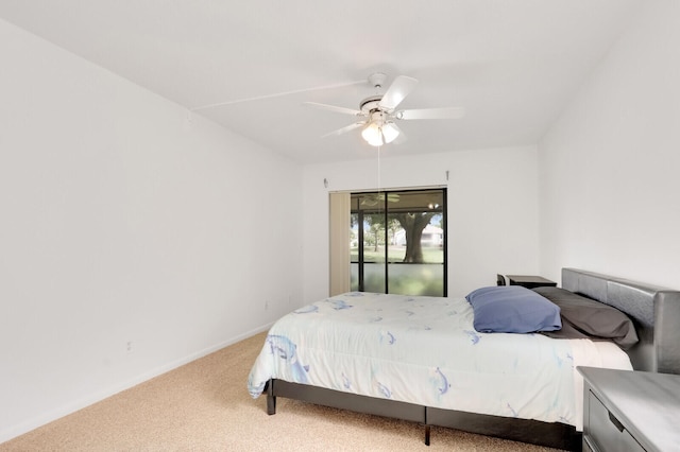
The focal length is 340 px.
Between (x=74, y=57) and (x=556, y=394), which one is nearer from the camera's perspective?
(x=556, y=394)

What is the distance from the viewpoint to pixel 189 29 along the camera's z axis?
215cm

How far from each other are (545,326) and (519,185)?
3.17 m

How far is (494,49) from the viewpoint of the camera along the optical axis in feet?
7.70

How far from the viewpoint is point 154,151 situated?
314 centimetres

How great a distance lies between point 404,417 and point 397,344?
440mm

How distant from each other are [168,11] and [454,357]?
2645 millimetres

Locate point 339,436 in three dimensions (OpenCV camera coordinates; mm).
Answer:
(-3, 1350, 2189)

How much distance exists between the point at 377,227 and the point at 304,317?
336 centimetres

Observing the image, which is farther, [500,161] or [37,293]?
[500,161]

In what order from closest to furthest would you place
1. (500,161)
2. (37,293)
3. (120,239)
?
1. (37,293)
2. (120,239)
3. (500,161)

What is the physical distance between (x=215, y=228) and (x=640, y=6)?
3.84m

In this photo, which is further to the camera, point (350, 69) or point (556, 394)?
point (350, 69)

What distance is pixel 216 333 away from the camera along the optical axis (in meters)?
3.84

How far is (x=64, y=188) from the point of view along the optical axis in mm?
2441

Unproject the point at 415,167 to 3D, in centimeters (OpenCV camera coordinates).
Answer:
(115, -90, 520)

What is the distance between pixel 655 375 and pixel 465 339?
86cm

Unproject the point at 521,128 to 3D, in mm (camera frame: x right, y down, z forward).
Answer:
(2127, -1141, 4016)

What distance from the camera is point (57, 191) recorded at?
7.89 feet

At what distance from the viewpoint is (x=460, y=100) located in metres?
3.20

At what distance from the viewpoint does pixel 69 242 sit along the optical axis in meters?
2.47

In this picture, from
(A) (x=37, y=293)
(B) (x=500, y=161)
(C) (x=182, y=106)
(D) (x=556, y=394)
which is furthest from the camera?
(B) (x=500, y=161)

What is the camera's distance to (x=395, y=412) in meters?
2.15
